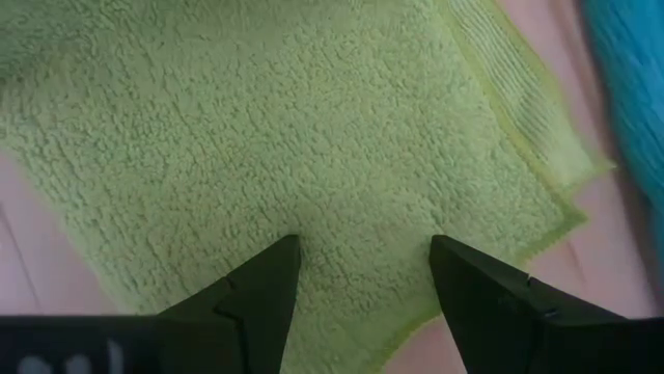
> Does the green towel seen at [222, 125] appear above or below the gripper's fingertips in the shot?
above
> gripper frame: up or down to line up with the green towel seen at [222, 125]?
up
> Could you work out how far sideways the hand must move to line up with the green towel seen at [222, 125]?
47 mm left
